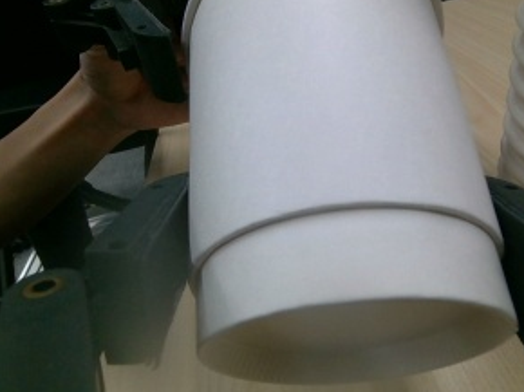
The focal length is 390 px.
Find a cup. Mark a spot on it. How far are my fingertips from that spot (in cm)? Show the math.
Where the fingertips would meet: at (324, 197), depth ~ 11.2 cm
Cup: at (336, 140), depth ~ 6.3 cm
Forward = object depth - fingertip depth = 6.3 - 11.2 = -4.9 cm
Right of the fingertips ~ -0.2 cm
Down from the fingertips ~ -1.2 cm
Total distance = sqrt(forward**2 + right**2 + down**2) = sqrt((-4.9)**2 + (-0.2)**2 + (-1.2)**2) = 5.0 cm
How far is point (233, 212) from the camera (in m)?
0.06
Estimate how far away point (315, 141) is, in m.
0.06
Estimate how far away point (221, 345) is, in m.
0.07
